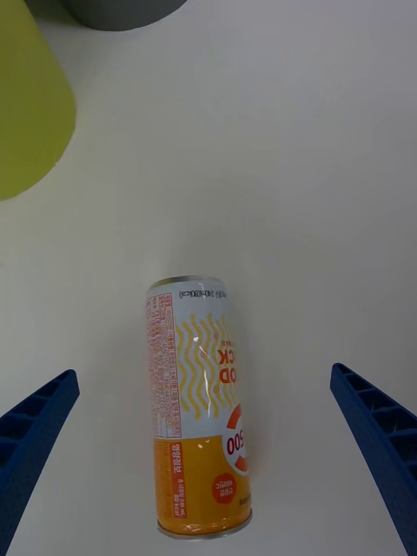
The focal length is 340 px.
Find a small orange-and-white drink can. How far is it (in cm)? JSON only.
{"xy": [198, 404], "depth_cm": 18.0}
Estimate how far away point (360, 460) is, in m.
0.20
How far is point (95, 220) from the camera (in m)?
0.28
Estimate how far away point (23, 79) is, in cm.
23.8
